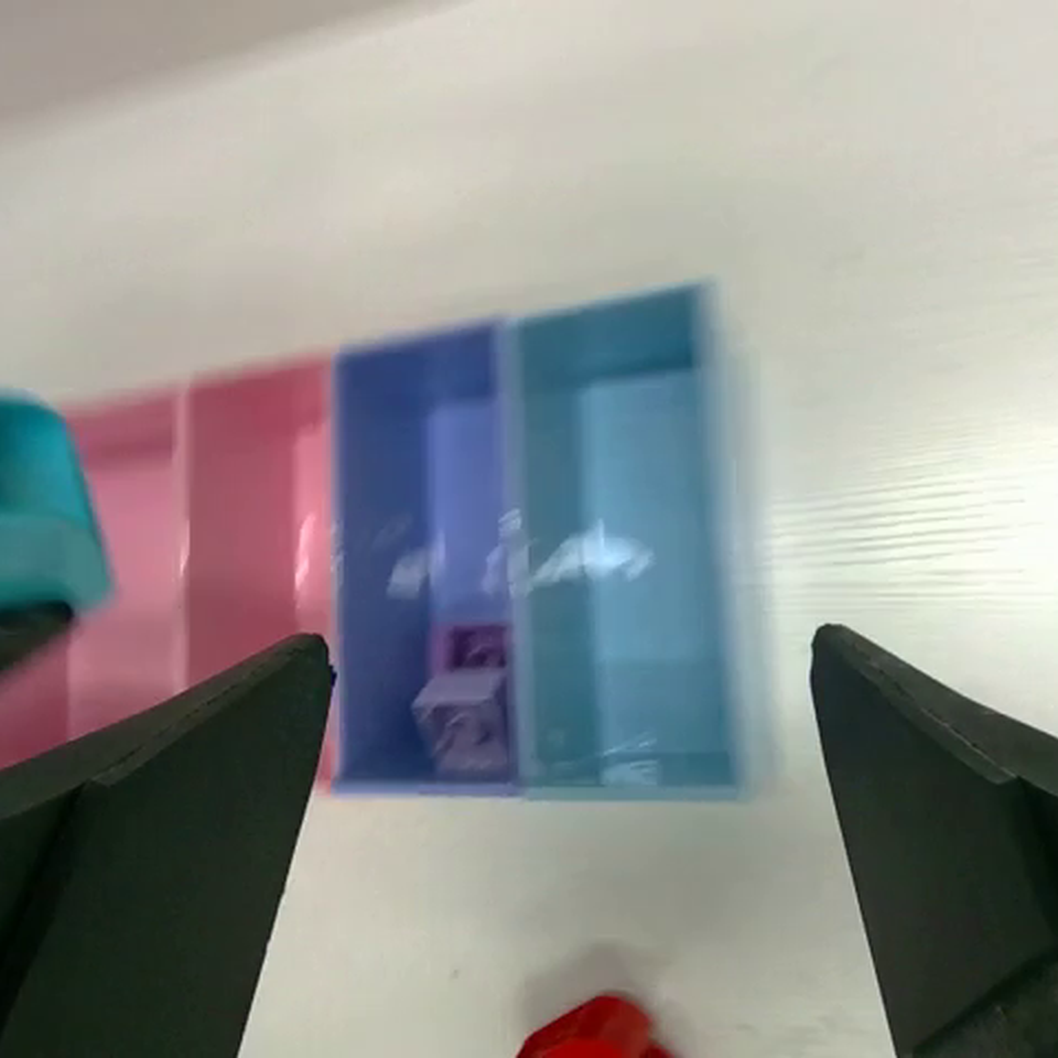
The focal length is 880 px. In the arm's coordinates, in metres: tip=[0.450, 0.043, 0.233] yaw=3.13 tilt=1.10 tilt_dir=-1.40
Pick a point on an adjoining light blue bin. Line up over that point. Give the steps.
Adjoining light blue bin: pixel (622, 633)
Where the gripper would land: (770, 680)
Offset right in the picture ≈ -0.059 m
Offset up in the picture ≈ 0.020 m
Picture right, in the arm's axes = (cos(yaw), sin(yaw)) = (cos(3.13), sin(3.13)) = (-1.000, 0.012)
Picture up, in the arm's axes = (-sin(yaw), cos(yaw)) = (-0.012, -1.000)
Move = offset right * picture right + offset up * picture up = -0.059 * (-1.000, 0.012) + 0.020 * (-0.012, -1.000) = (0.059, -0.021) m
Target = tip + move = (0.450, 0.043) + (0.059, -0.021) = (0.509, 0.022) m
Distance to move = sqrt(0.059^2 + (-0.021)^2) = 0.063 m
Lined up before moving (within 0.02 m)? 0.063 >= 0.02, so no
